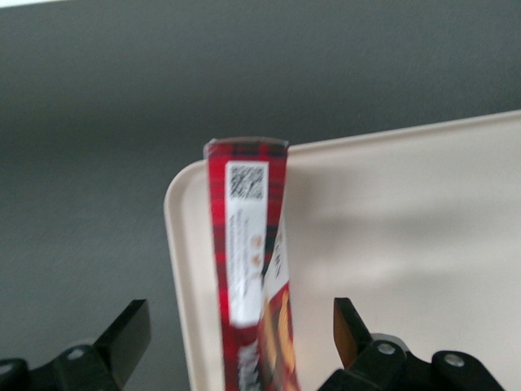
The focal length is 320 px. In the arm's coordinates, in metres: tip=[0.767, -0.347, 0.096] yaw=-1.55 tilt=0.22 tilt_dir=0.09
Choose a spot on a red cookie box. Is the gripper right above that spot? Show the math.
Red cookie box: pixel (248, 261)
Spot straight below the gripper: (239, 300)
Offset right in the picture ≈ 0.006 m
Offset up in the picture ≈ 0.024 m
Picture right, in the arm's axes = (cos(yaw), sin(yaw)) = (cos(-1.55), sin(-1.55)) = (0.021, -1.000)
Picture up, in the arm's axes = (-sin(yaw), cos(yaw)) = (1.000, 0.021)
Move = offset right × picture right + offset up × picture up = 0.006 × (0.021, -1.000) + 0.024 × (1.000, 0.021) = (0.024, -0.005) m
Target = tip + move = (0.767, -0.347) + (0.024, -0.005) = (0.791, -0.352) m
Distance to move = √(0.024² + (-0.005)²) = 0.025 m
Lined up (within 0.02 m)? 0.025 ≥ 0.02, so no
